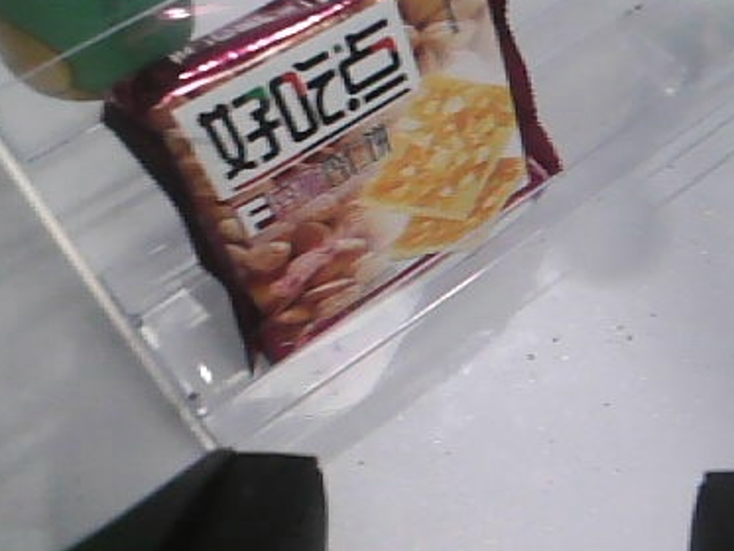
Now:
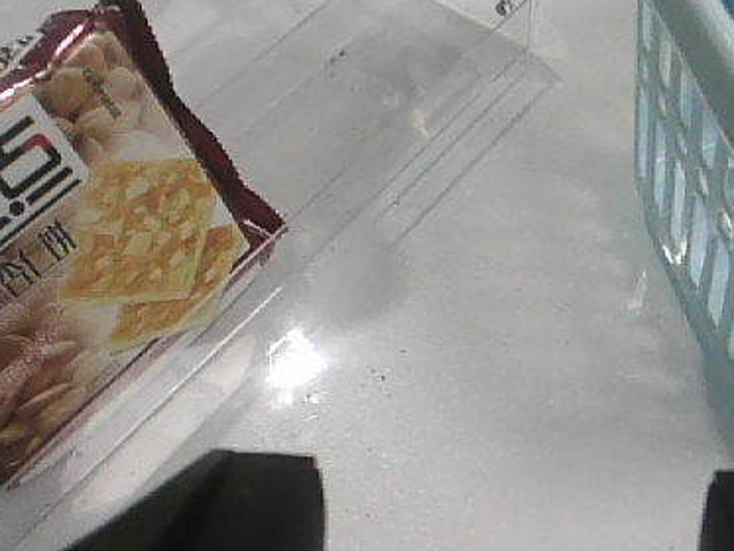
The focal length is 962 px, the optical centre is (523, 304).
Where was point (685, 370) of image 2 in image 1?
out of view
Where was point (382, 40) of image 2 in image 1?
[677, 1]
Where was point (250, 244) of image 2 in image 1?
[529, 181]
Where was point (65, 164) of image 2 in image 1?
[403, 70]
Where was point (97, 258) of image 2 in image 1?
[403, 166]
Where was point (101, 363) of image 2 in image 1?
[381, 266]
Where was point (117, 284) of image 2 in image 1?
[413, 194]
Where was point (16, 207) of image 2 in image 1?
[353, 103]
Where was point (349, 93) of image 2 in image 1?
[636, 48]
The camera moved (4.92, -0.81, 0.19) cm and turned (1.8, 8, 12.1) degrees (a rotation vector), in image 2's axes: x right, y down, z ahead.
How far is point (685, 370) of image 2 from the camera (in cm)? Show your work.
Same point in image 1: out of view, so can't triangulate
Estimated depth: about 39.4 cm
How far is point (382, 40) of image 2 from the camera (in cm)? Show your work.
Same point in image 1: (677, 1)
Lens distortion: small
With the camera's turn undone = (677, 1) rotated by (-1.8, -8, -12.1) degrees = (479, 25)
Parallax in x = 479 - 382 = 97 px
Pixels from centre = 479 - 523 = -44 px
Depth = (focal length * move right - pixels from centre * move ahead) / parallax = (962 * 4.92 - (-44) * 0.19) / 97 = (4733.04 - (-8.36)) / 97 = 4741.4 / 97 = 48.9 cm
